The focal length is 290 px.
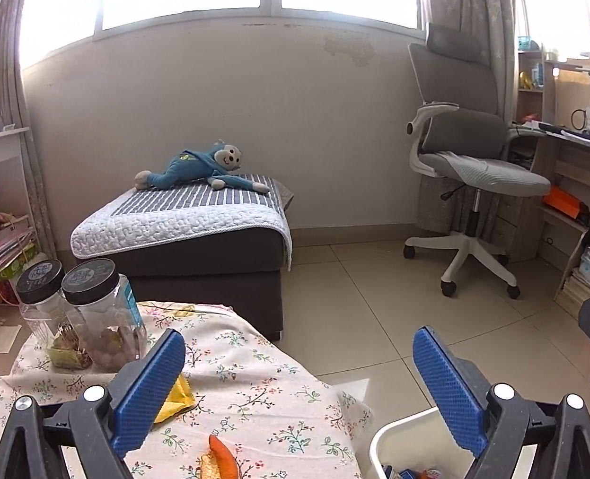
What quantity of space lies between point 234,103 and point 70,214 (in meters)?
0.932

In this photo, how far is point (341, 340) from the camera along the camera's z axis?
0.803 meters

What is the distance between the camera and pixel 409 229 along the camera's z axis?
143.5cm

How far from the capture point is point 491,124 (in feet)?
3.331

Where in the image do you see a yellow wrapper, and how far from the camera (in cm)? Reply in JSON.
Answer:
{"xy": [177, 400], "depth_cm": 32.2}

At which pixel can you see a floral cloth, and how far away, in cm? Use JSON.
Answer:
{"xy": [257, 384], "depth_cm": 37.1}

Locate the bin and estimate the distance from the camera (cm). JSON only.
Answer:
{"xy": [380, 440], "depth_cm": 28.2}

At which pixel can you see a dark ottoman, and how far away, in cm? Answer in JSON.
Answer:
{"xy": [192, 241], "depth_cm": 61.0}

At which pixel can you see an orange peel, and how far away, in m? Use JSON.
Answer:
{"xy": [217, 471], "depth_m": 0.239}

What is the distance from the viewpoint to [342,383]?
0.657 meters

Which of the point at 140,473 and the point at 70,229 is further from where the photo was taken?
the point at 70,229

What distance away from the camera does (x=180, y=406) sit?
12.34 inches

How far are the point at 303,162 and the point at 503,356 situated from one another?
3.507 feet

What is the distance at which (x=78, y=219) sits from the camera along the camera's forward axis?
1112 mm

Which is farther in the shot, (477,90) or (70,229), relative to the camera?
(70,229)

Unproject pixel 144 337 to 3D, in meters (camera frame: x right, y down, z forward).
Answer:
(-0.248, 0.157, 0.413)

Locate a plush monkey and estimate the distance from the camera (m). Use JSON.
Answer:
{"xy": [206, 169], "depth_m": 0.889}

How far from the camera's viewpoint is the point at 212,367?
0.375 m

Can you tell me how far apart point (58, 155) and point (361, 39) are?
4.777 feet

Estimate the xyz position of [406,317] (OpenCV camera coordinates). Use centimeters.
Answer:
(36.5, 25.3, 88.3)

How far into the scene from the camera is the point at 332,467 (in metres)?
0.248

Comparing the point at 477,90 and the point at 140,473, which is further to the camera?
the point at 477,90

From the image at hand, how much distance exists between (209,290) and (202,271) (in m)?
0.058
